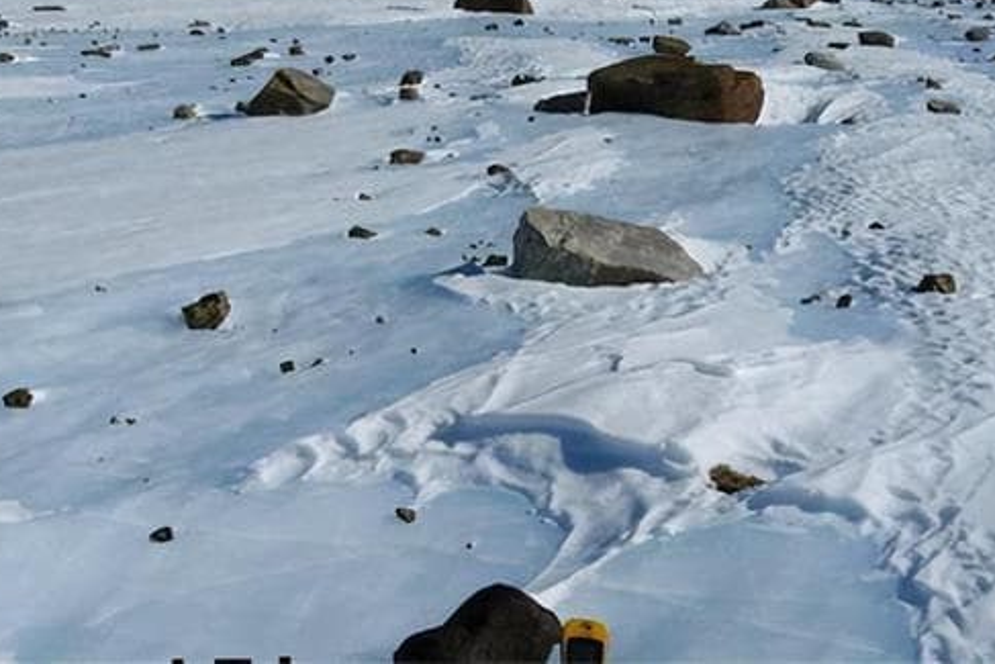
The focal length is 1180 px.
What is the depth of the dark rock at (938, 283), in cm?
727.7
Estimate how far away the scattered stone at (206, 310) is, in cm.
712.9
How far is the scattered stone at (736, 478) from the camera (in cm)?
503.1
